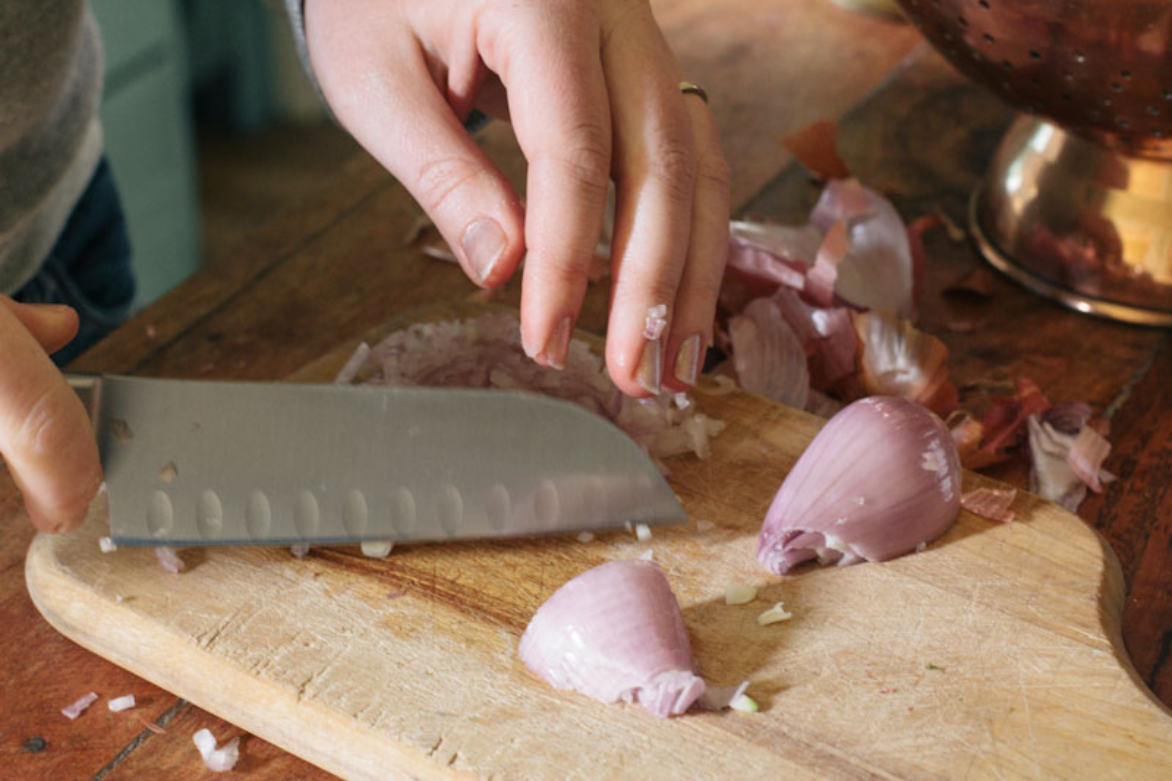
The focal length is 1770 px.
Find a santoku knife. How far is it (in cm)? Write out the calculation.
Pixel: (359, 463)
Endpoints: (100, 450), (667, 485)
Apparent size = sqrt((667 - 100)^2 + (485 - 450)^2) = 568 px
Actual size: about 16.5 cm
Distance from the camera = focal length * actual size / apparent size = 1770 * 16.5 / 568 = 51.4 cm
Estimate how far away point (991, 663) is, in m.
0.479
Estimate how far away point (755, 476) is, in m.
0.541
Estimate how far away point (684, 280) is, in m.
0.520
